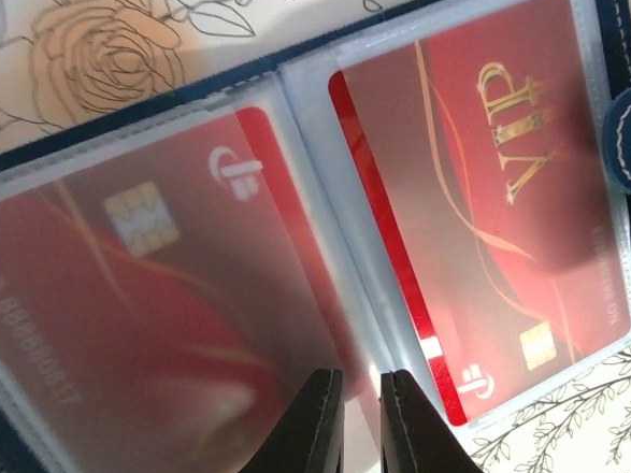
<question>So how far away from us is pixel (75, 81) in this picture?</question>
<answer>88 millimeters</answer>
<question>what's the real distance pixel (212, 14) to pixel (75, 81)</question>
<answer>28 millimeters</answer>
<question>Quick check: how far is pixel (360, 348) from pixel (248, 240)?</question>
<answer>34 millimeters</answer>
<question>From this vantage point, how far off is pixel (529, 42)?</question>
<answer>90 millimeters</answer>
<question>Calculate the distance from pixel (500, 27) to pixel (321, 362).</question>
<answer>77 millimeters</answer>
